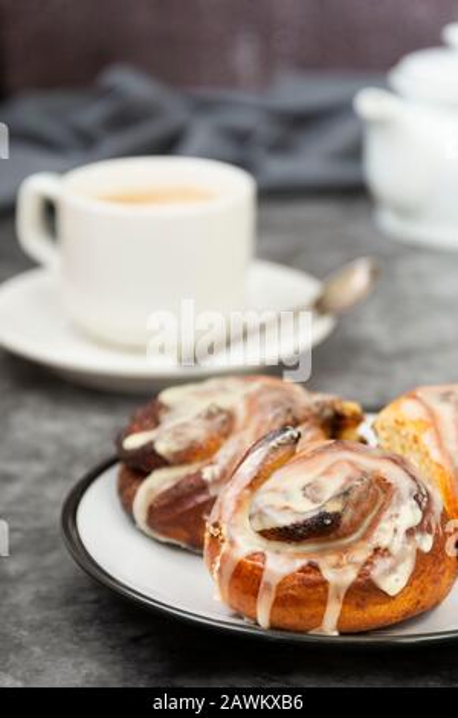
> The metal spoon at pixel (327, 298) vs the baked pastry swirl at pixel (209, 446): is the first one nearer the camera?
No.
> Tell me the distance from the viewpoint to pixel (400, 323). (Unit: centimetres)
109.4 cm.
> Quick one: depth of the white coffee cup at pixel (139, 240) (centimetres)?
100.1 cm.
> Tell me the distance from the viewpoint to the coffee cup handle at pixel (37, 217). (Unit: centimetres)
109.8 cm.
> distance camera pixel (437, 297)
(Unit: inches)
44.5 in.
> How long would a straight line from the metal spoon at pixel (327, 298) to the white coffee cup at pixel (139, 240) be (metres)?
0.097 m.
